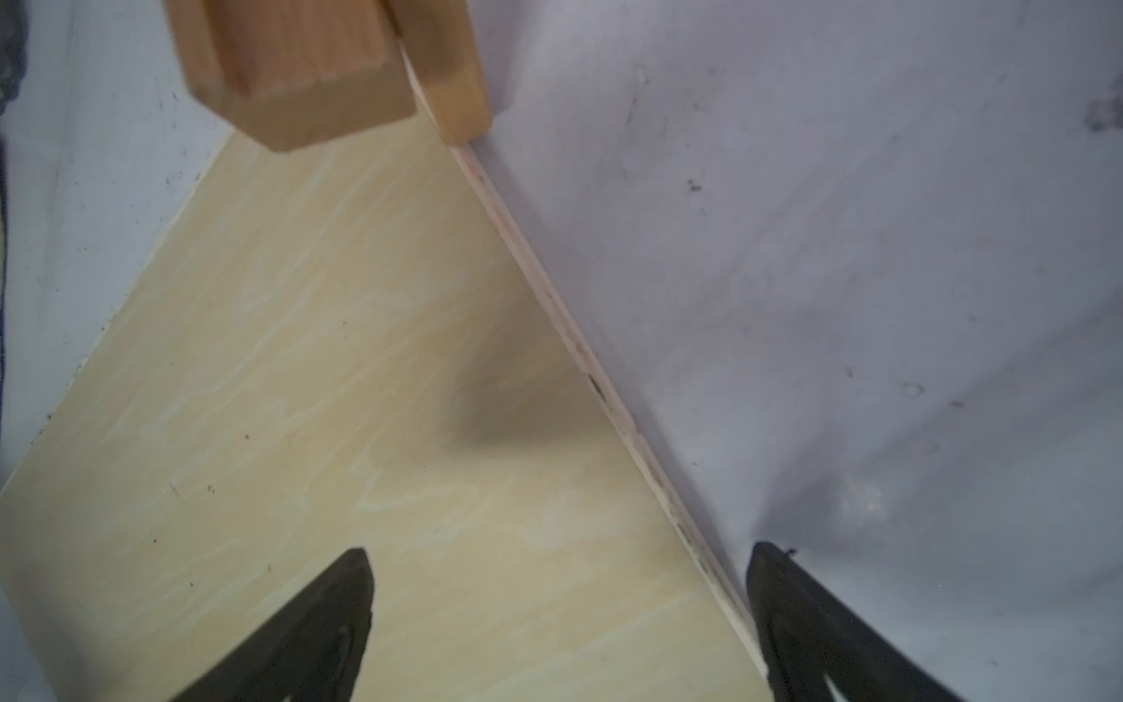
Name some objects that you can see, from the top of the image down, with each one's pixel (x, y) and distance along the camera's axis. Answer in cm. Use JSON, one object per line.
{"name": "wooden block", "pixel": [438, 40], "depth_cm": 7.3}
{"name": "wooden block", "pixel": [289, 75], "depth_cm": 6.1}
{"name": "plywood board", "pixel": [850, 274], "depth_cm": 8.8}
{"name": "plywood board", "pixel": [331, 348], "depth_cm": 14.2}

